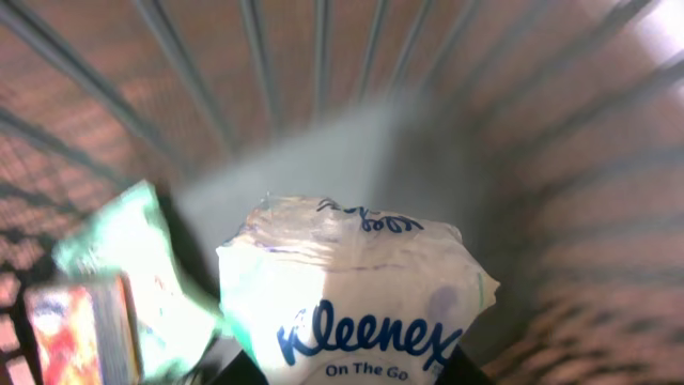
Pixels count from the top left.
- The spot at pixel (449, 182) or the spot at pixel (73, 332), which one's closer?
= spot at pixel (73, 332)
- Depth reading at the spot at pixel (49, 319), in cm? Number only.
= 21.6
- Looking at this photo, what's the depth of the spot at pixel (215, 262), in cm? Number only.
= 27.5
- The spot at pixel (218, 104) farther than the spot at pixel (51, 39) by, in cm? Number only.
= 7.9
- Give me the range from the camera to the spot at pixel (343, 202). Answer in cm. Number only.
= 29.9
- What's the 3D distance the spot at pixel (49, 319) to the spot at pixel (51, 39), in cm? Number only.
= 18.4
